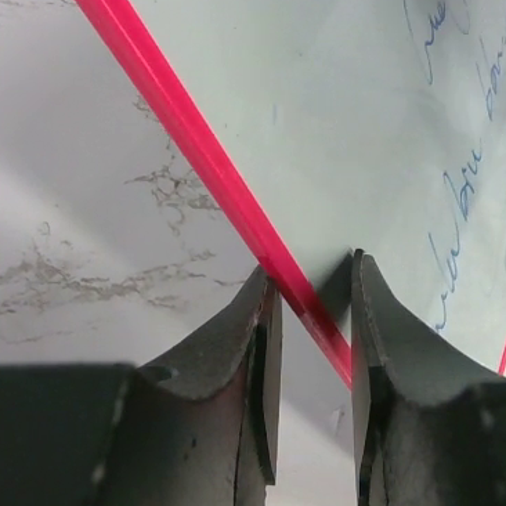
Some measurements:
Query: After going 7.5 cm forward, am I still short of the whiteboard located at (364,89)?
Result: No
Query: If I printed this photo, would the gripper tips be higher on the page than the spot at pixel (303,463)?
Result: Yes.
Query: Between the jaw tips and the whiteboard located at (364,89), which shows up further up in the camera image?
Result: In the camera image, the whiteboard located at (364,89) appears further up.
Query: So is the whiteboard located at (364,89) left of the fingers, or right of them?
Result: In this image, the whiteboard located at (364,89) sits on the gripper's right.
